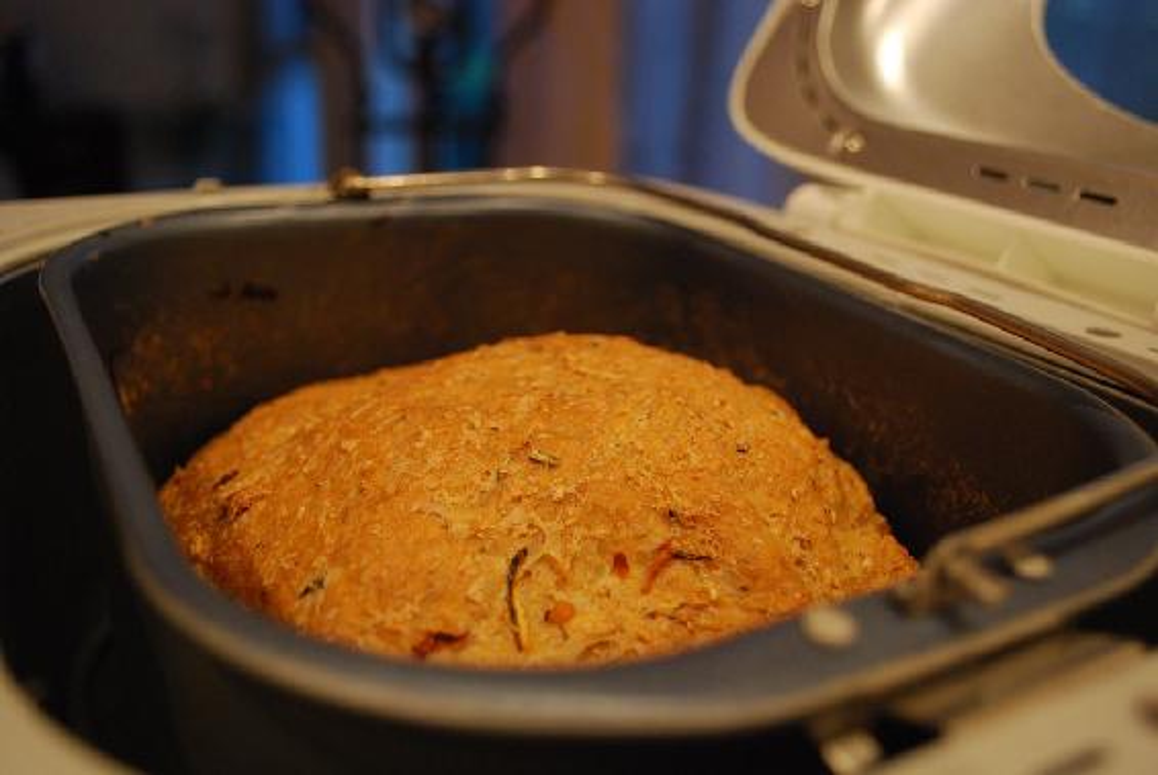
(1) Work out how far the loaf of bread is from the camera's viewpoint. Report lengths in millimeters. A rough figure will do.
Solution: 284 mm.
